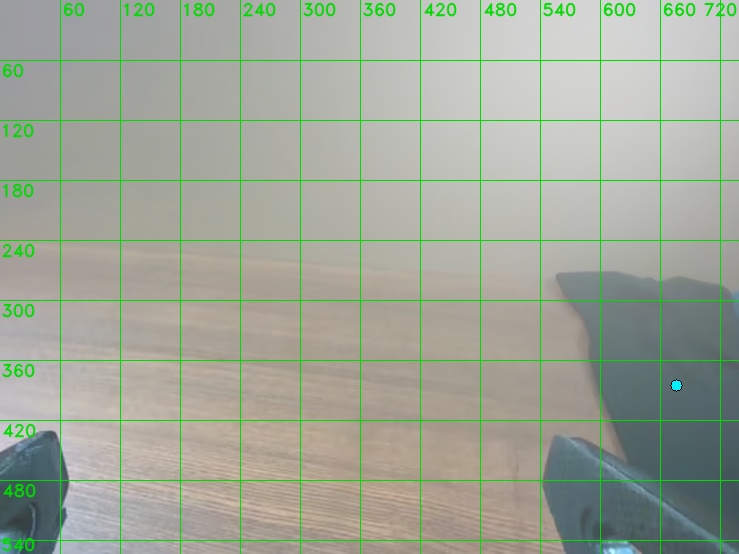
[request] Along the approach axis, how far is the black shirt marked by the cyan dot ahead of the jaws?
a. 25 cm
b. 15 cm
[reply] a
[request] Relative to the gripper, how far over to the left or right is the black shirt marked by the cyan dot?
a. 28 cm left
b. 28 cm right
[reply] b
